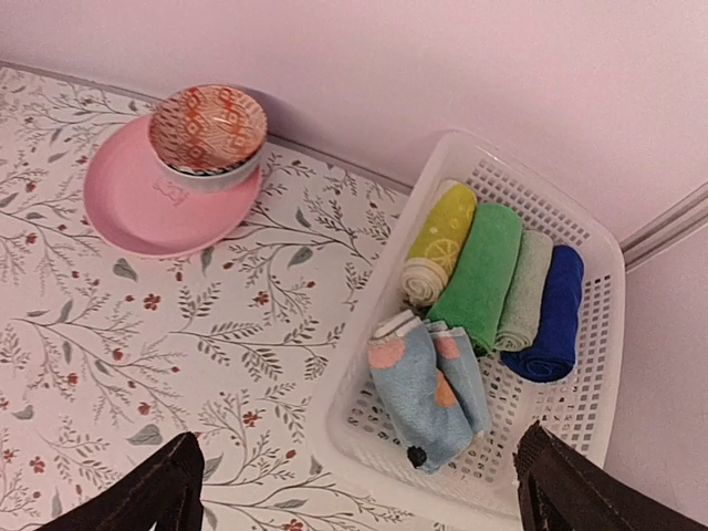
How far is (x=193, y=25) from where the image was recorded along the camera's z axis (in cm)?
33.1

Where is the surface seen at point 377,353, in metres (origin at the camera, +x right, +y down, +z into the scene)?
(0.018, 0.075, 0.307)

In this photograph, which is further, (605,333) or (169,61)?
(169,61)

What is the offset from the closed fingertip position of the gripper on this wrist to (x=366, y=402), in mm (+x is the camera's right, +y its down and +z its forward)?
(9, 77, 241)

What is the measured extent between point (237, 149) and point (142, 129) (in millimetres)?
128

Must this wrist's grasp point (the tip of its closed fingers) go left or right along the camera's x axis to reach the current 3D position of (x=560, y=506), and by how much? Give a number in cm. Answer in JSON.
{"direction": "right", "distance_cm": 4.8}

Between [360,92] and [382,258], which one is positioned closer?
[382,258]

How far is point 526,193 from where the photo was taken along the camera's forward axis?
0.395m

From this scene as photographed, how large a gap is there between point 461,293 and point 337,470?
19.6cm

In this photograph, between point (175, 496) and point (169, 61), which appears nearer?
point (175, 496)

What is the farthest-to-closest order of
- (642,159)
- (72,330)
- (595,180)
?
(595,180), (642,159), (72,330)

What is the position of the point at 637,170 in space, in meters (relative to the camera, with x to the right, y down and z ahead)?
(0.325, -0.106, 0.343)

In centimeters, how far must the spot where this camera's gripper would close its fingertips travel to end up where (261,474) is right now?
24.6

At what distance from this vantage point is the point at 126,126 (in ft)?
1.181

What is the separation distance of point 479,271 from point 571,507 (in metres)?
0.297

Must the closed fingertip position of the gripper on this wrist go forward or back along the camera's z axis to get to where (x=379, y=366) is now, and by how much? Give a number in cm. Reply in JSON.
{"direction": "forward", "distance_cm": 21.8}

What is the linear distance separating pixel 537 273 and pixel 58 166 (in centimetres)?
56.3

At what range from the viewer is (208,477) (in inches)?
10.65

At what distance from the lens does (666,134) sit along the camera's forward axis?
0.946 feet

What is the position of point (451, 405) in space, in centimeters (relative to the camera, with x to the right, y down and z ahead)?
(8.3, 12.3, 30.4)

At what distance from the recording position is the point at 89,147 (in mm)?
366

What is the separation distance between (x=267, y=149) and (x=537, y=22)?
0.323m

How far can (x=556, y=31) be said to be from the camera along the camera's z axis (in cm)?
25.3

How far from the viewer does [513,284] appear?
0.362 metres

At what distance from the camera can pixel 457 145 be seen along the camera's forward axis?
1.228 feet

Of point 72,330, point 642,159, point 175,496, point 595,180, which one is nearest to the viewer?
point 175,496

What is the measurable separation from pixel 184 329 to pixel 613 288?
17.87 inches
